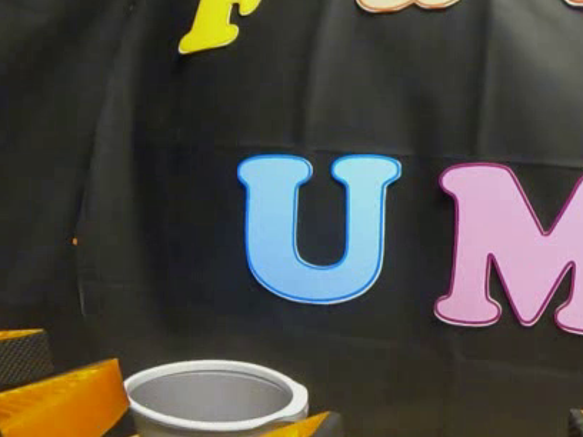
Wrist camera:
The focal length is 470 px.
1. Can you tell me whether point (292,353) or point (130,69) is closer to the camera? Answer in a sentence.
Pretty sure it's point (292,353).
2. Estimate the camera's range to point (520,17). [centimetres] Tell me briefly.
67.7 cm, roughly.
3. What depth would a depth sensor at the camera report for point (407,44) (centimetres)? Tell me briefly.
Maybe 77.6 cm.
